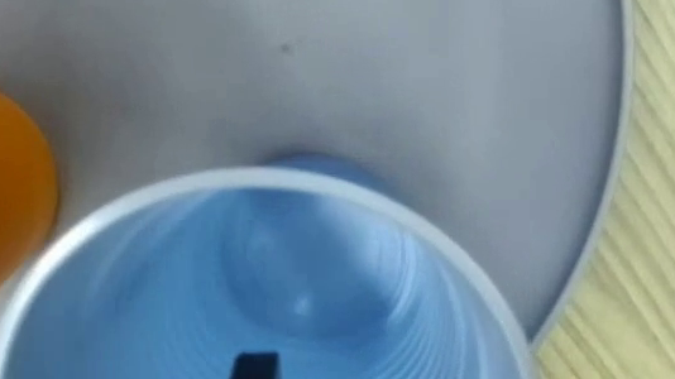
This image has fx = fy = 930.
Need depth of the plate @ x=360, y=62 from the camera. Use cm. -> 25.7 cm
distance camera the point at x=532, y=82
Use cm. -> 25.3 cm
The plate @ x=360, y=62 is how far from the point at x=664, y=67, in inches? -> 3.2 in
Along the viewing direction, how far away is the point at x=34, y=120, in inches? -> 10.3 in
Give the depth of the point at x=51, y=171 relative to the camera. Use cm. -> 25.8 cm
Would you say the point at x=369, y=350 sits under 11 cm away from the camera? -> no
